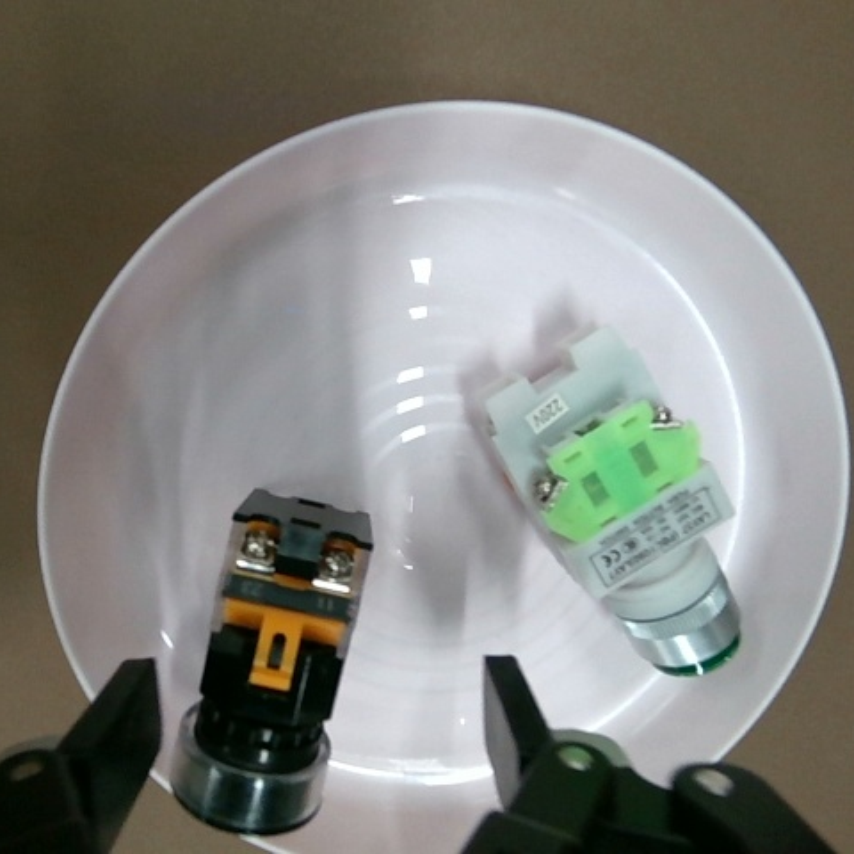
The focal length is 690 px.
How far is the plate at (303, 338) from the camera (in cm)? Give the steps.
Real span ≈ 17.9 cm
Edges: (50, 602), (824, 342)
Apparent span = √((824 - 50)² + (602 - 342)²) = 817 px
Depth = focal length · real span / apparent span = 690 · 17.9 / 817 = 15.1 cm
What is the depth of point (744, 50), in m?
0.15
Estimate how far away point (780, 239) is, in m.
0.17
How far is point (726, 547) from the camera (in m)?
0.18
